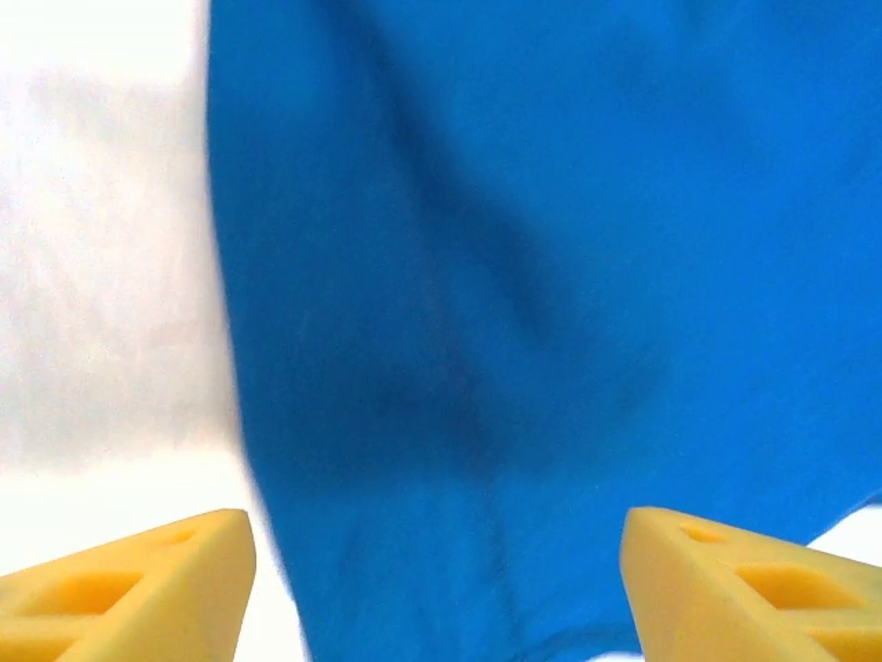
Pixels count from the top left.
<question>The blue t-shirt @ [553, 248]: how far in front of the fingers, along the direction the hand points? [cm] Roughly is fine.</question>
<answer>about 9 centimetres</answer>
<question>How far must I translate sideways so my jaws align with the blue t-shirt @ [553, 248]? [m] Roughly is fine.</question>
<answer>0.04 metres to the right</answer>
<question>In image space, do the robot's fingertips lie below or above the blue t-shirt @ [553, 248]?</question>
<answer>below</answer>
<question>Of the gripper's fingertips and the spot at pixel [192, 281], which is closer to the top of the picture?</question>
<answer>the spot at pixel [192, 281]</answer>
